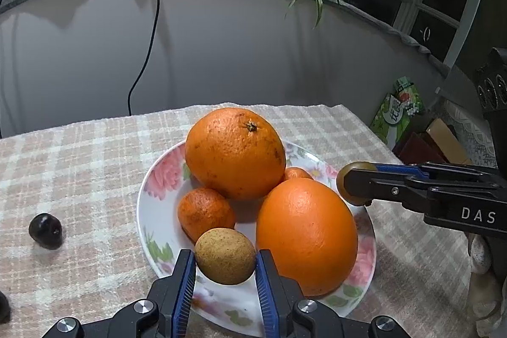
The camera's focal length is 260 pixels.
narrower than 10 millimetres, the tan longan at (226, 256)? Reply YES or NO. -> NO
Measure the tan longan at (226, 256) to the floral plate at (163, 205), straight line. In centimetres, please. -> Estimated: 7.9 centimetres.
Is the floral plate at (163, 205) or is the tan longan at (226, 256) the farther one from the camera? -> That would be the floral plate.
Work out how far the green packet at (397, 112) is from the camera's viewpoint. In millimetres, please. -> Roughly 631 millimetres from the viewpoint.
